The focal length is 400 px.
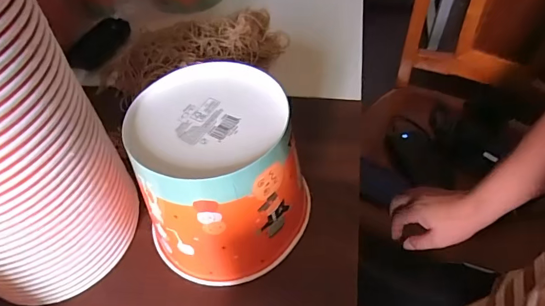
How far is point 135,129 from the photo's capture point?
31.3cm

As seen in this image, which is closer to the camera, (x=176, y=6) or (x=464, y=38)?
(x=176, y=6)

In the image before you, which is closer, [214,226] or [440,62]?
[214,226]

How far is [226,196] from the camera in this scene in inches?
11.36

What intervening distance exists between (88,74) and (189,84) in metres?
0.304

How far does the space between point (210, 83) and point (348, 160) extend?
185 millimetres

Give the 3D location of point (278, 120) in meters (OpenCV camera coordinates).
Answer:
(0.004, -0.025, 0.312)

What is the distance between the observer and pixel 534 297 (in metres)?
0.355

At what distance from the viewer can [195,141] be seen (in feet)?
1.023

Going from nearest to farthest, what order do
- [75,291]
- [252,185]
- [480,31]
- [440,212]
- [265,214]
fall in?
[252,185] → [265,214] → [75,291] → [440,212] → [480,31]

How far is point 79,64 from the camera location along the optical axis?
57.5cm

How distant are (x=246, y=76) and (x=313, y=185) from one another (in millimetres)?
142

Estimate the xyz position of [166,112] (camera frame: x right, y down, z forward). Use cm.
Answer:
(-8.8, -3.4, 33.3)

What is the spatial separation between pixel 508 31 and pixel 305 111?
0.582 m

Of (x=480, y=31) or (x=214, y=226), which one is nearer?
(x=214, y=226)

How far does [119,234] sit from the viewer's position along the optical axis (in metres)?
0.375

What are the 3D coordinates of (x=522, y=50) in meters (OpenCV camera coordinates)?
(0.516, -0.211, 0.829)

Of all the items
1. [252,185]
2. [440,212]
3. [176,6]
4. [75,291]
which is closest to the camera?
[252,185]

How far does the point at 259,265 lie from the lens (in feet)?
1.196

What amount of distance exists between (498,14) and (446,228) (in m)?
0.529

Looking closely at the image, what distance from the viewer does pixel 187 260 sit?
348 mm

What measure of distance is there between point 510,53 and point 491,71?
5.2 cm

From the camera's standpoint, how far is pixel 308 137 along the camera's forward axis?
471mm
